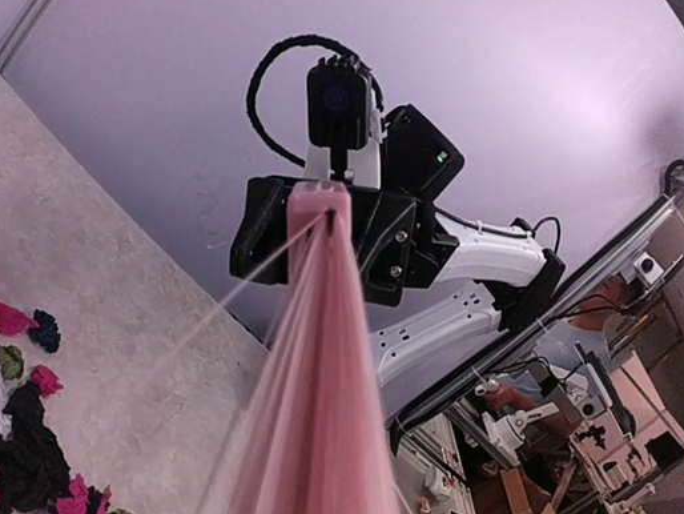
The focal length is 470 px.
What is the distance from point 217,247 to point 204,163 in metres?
0.143

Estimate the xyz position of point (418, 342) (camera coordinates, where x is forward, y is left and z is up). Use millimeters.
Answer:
(581, -97, -107)

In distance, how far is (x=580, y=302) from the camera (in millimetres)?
800

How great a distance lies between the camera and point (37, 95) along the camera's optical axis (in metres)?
0.690

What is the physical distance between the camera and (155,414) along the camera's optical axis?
45.3cm

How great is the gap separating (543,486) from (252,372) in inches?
134.58

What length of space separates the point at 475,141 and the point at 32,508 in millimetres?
727

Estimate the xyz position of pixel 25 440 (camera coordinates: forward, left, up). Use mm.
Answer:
(289, 244, -143)

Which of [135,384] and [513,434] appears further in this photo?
[513,434]

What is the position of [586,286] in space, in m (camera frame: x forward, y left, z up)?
(0.771, -0.441, -0.053)

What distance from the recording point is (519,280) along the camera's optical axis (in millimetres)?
515

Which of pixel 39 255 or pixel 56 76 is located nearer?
pixel 39 255

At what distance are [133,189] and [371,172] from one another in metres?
0.585

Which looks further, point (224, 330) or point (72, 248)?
point (224, 330)

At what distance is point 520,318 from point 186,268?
1.789 feet

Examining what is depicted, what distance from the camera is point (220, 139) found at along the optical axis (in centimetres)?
71.4

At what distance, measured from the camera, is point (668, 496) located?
8.304 ft

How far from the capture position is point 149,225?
76.3cm

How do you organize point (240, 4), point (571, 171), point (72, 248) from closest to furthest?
point (72, 248)
point (240, 4)
point (571, 171)

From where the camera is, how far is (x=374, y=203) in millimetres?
274

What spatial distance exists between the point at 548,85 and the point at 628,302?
0.417 m

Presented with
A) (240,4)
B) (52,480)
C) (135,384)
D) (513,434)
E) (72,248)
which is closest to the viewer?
(52,480)

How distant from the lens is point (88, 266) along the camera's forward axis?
0.525 meters
